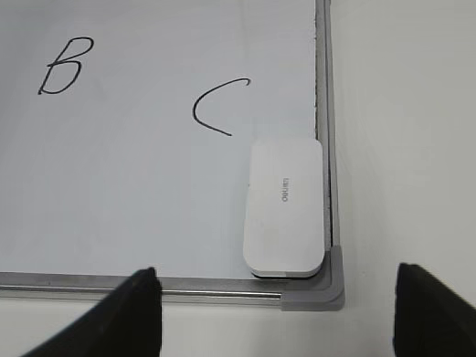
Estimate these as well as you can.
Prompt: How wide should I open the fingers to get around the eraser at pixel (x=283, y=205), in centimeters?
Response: roughly 6.2 centimeters

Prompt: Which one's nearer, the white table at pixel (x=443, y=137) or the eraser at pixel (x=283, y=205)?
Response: the eraser

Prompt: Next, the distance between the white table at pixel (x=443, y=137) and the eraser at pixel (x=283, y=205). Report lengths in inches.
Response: roughly 7.0 inches

